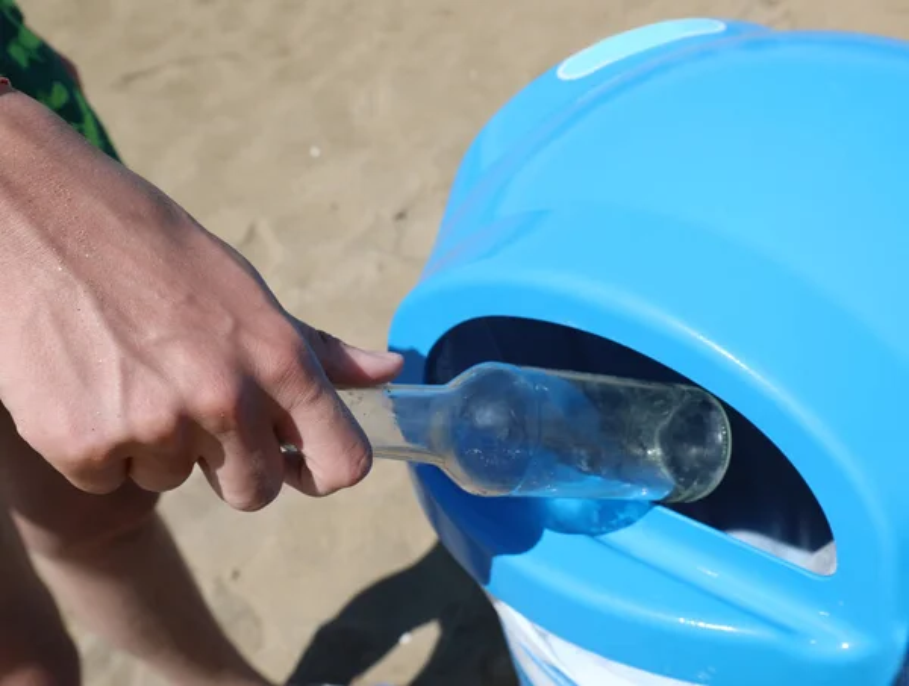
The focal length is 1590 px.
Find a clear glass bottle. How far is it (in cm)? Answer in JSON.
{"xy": [552, 433], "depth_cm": 88.2}
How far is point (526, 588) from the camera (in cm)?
87.1
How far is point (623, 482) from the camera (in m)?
0.893
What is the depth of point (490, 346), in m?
0.973
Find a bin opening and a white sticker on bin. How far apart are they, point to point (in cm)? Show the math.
Bin opening: at (753, 465), depth ≈ 95.8 cm
White sticker on bin: at (634, 44), depth ≈ 104.0 cm
Offset across the image ≈ 27.6 cm
Depth offset = 104.0 − 95.8 = 8.2 cm
Total distance = √(offset across the image² + depth offset²) = √(27.6² + 8.2²) = 28.8 cm
